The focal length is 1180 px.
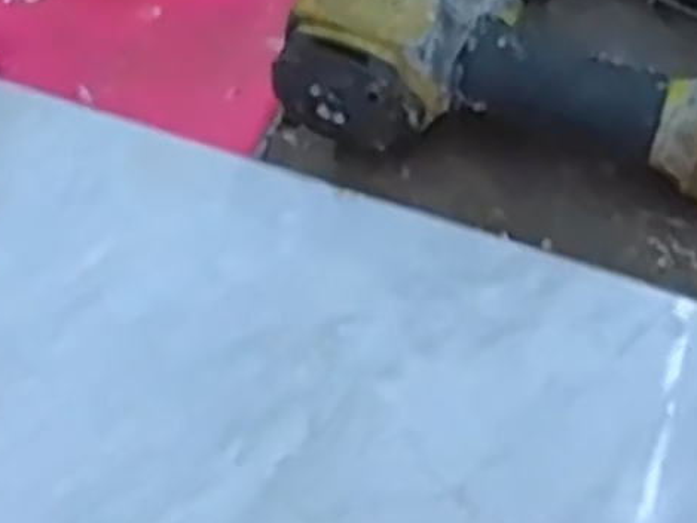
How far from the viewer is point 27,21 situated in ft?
1.769

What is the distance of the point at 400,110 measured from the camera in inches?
17.63

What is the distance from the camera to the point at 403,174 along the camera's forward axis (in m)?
0.486

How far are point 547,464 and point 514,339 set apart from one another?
1.90 inches

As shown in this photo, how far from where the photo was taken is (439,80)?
44.8cm

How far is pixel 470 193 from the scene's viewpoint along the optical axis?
0.479 metres

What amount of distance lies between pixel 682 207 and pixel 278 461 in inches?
7.39

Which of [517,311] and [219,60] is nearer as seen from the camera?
[517,311]

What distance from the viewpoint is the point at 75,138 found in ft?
1.596

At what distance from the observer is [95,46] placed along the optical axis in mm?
528

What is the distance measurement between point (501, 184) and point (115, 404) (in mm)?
175

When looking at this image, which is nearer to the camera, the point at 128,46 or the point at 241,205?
the point at 241,205

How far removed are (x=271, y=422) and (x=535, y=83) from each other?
0.162 metres

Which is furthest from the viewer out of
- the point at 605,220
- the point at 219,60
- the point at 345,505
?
the point at 219,60

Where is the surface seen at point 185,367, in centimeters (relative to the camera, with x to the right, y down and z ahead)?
(-6.1, 4.0, 44.2)

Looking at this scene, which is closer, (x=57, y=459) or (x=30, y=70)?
(x=57, y=459)

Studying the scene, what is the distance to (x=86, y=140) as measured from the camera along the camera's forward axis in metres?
0.486

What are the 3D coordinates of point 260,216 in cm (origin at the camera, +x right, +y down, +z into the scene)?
(-3.5, -1.8, 46.7)

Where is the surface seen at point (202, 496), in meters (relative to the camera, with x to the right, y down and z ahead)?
(-0.052, 0.084, 0.420)

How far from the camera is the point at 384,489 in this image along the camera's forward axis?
16.48 inches

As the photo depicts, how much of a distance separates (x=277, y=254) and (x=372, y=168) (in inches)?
2.32

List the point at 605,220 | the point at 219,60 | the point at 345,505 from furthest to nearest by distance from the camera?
the point at 219,60 → the point at 605,220 → the point at 345,505

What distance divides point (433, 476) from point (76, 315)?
5.87 inches
